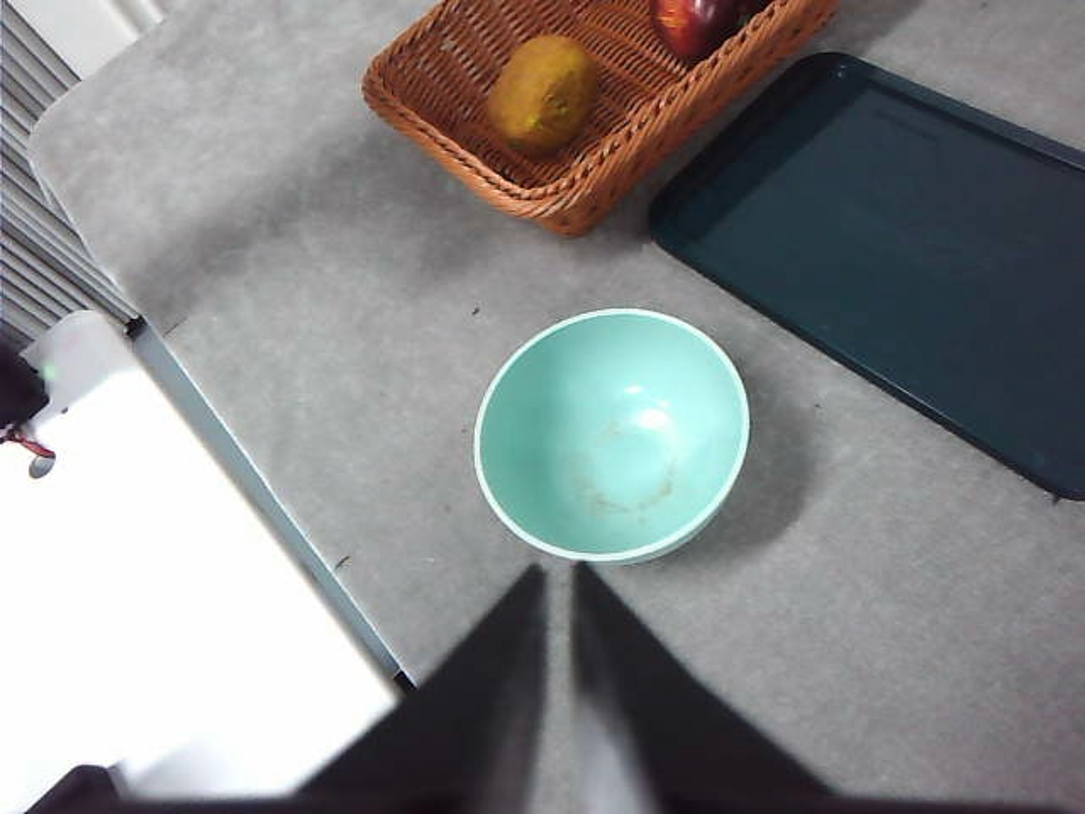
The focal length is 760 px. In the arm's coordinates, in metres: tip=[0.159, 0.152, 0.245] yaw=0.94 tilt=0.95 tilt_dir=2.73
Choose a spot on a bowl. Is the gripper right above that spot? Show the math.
Bowl: at (612, 428)
Going straight down, the gripper lands at: (715, 761)
Error right in the picture ≈ -0.033 m
Error up in the picture ≈ 0.153 m
Picture right, in the arm's axes = (cos(yaw), sin(yaw)) = (cos(0.94), sin(0.94)) = (0.590, 0.808)
Picture up, in the arm's axes = (-sin(yaw), cos(yaw)) = (-0.808, 0.590)
Move = error right × picture right + error up × picture up = -0.033 × (0.590, 0.808) + 0.153 × (-0.808, 0.590) = (-0.143, 0.064) m
Target = tip + move = (0.159, 0.152) + (-0.143, 0.064) = (0.016, 0.216) m
Distance to move = √((-0.143)² + 0.064²) = 0.157 m
Lined up (within 0.02 m)? 0.157 ≥ 0.02, so no
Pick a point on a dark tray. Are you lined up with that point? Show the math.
Dark tray: at (899, 224)
Going straight down, the gripper lands at: (715, 761)
Error right in the picture ≈ 0.121 m
Error up in the picture ≈ 0.248 m
Picture right, in the arm's axes = (cos(yaw), sin(yaw)) = (cos(0.94), sin(0.94)) = (0.590, 0.808)
Picture up, in the arm's axes = (-sin(yaw), cos(yaw)) = (-0.808, 0.590)
Move = error right × picture right + error up × picture up = 0.121 × (0.590, 0.808) + 0.248 × (-0.808, 0.590) = (-0.129, 0.244) m
Target = tip + move = (0.159, 0.152) + (-0.129, 0.244) = (0.030, 0.396) m
Distance to move = √((-0.129)² + 0.244²) = 0.276 m
Lined up (within 0.02 m)? 0.276 ≥ 0.02, so no
